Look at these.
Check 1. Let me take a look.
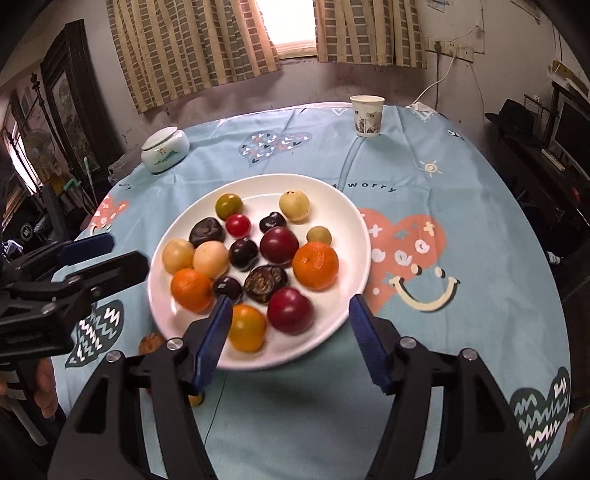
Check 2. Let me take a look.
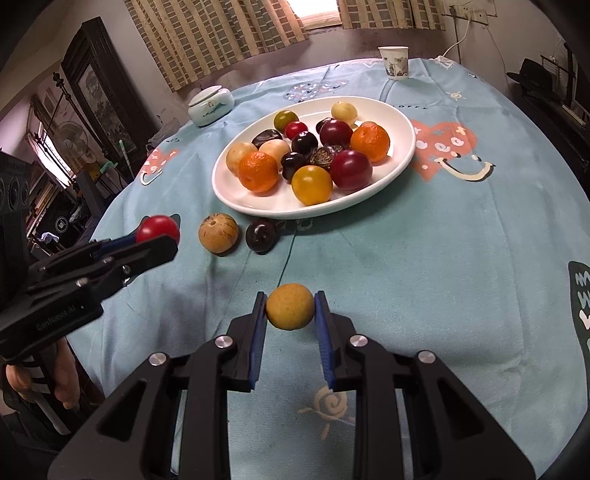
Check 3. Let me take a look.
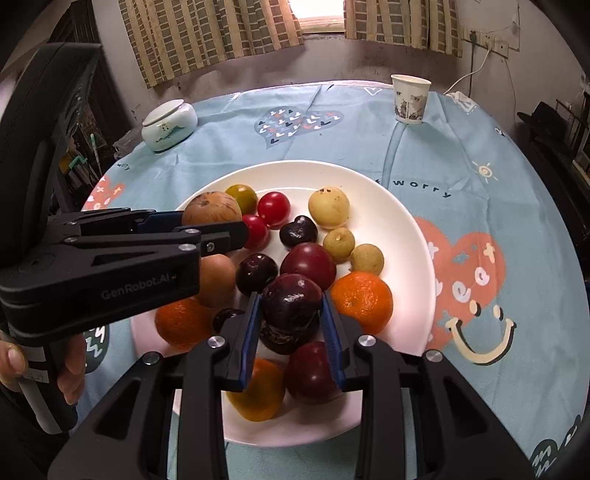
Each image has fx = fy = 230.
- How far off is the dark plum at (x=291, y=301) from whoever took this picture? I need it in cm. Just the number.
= 10.8
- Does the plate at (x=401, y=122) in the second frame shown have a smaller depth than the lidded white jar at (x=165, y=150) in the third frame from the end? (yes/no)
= yes
